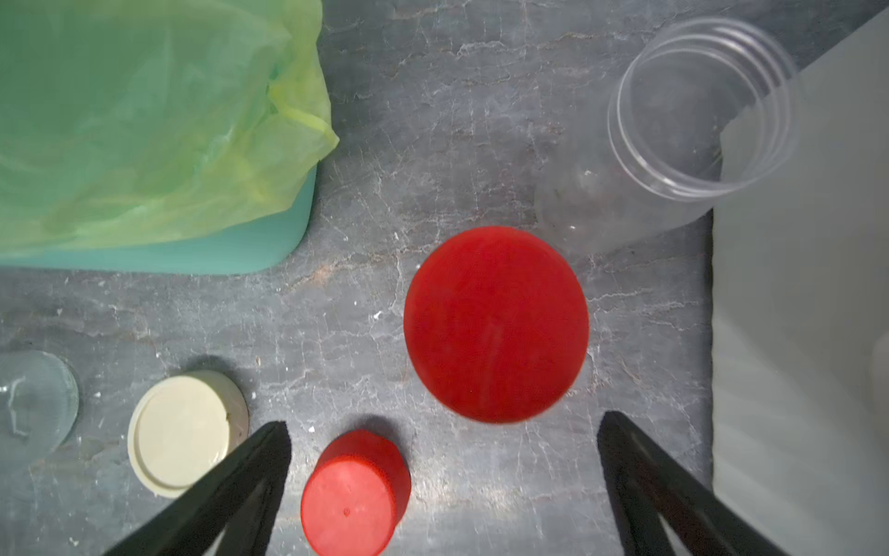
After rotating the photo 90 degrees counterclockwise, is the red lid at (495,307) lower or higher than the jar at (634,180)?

Lower.

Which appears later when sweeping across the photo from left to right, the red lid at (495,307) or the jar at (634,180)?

The jar.

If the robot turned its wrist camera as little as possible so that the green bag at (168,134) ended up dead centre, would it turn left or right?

Left.

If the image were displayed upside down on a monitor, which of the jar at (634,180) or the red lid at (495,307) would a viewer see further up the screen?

The red lid.

